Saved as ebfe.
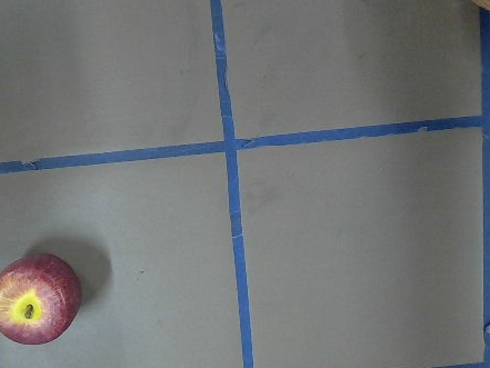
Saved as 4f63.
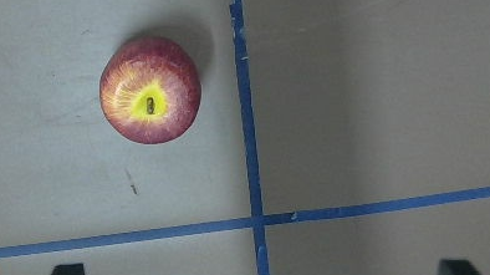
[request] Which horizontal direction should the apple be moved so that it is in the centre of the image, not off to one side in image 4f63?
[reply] right
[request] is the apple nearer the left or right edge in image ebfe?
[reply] left
